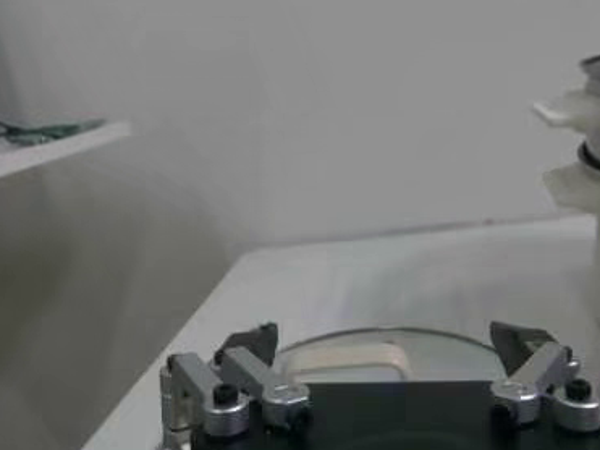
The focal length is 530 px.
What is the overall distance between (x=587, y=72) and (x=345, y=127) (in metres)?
0.381

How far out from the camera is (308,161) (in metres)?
0.745

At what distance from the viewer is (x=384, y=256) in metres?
0.677

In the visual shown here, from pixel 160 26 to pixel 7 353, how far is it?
0.630 m

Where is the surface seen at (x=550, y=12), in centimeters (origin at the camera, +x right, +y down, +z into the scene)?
(30.6, -25.9, 60.9)

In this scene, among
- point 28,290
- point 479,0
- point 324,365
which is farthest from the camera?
point 28,290

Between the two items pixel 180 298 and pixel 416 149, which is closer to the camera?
pixel 416 149

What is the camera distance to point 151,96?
0.765 metres

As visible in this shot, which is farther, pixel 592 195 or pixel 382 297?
pixel 382 297

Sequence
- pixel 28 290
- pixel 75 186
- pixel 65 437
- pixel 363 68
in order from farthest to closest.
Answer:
pixel 65 437, pixel 28 290, pixel 75 186, pixel 363 68

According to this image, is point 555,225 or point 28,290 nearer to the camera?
point 555,225

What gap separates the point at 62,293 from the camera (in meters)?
0.909

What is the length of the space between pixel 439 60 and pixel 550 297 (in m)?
0.331

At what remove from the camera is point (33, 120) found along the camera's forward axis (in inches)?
32.16

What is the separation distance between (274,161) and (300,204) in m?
0.072

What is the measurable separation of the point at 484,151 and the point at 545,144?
0.080 metres

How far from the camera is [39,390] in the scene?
988 millimetres

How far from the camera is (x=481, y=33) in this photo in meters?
0.637

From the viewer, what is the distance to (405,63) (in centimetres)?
67.1

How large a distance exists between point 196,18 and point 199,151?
0.180m

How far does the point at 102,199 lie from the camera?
837 mm

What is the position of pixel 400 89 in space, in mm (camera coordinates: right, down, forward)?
(133, -177, 684)

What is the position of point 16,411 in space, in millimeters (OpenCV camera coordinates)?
(-503, 333, 1017)
